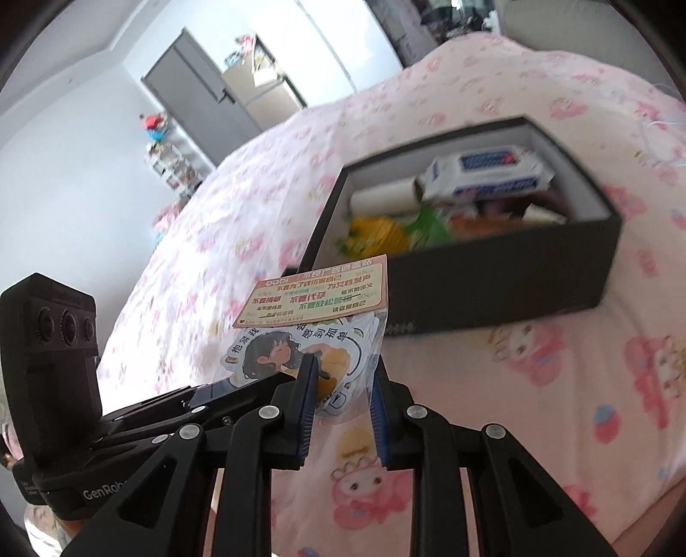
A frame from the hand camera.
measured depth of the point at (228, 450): 59 mm
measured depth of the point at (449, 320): 238 mm
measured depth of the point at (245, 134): 2363 mm
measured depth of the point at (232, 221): 691 mm
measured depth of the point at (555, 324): 186 mm
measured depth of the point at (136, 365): 503 mm
